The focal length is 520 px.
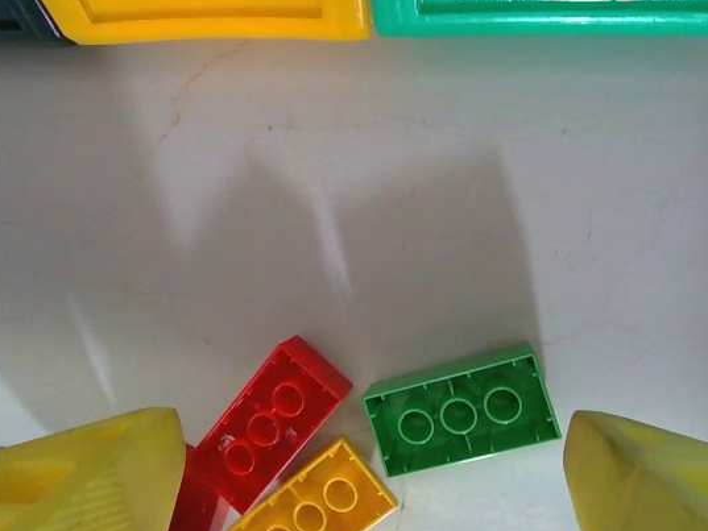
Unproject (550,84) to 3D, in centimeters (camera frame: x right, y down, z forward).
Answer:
(7.4, -6.8, 19.0)

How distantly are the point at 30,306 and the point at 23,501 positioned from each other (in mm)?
204

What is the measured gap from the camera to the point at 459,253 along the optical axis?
0.202 m

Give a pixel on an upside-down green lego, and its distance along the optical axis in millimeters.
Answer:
(462,409), 189 millimeters

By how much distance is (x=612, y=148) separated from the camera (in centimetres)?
18.7

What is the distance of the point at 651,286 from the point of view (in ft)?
0.611

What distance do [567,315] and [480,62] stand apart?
0.102 meters

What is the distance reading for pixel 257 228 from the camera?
220 mm

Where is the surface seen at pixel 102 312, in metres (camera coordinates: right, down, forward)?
(-0.115, 0.022, 0.240)

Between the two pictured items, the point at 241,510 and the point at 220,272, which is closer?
the point at 241,510

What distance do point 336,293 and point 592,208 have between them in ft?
0.342

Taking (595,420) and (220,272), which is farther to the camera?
(220,272)

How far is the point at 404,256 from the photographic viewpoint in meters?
0.207

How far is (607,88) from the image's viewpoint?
186 millimetres

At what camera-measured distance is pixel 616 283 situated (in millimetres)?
189

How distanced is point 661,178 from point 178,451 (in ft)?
0.593

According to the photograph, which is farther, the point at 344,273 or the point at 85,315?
the point at 85,315

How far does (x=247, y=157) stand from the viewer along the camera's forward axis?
0.219 m
